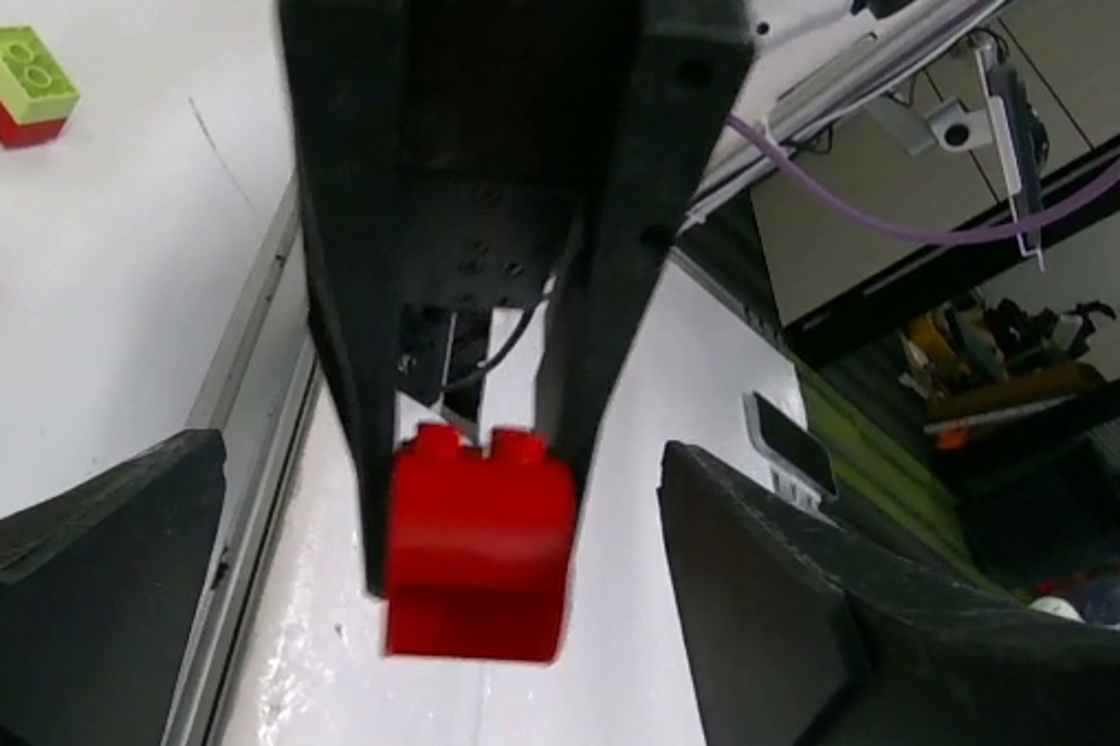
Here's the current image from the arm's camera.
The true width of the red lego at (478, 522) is 3 cm.
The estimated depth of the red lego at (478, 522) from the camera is 15 cm.
